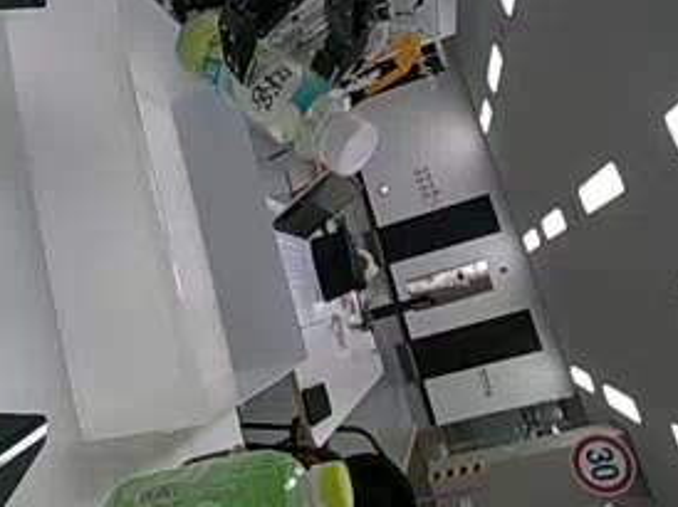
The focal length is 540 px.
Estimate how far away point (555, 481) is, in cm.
702.4
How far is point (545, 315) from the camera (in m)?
8.726
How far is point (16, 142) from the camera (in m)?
0.366
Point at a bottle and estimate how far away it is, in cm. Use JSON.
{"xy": [261, 478], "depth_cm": 32.2}
